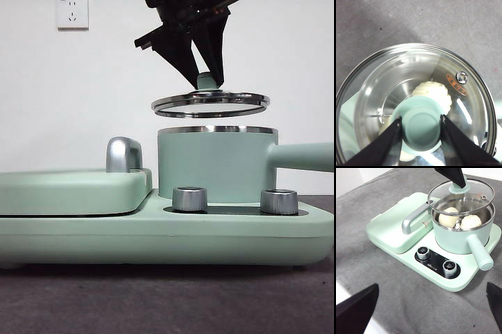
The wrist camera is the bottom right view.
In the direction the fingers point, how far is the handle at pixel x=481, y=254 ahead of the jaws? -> Approx. 0.188 m.
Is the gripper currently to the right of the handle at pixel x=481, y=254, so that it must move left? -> no
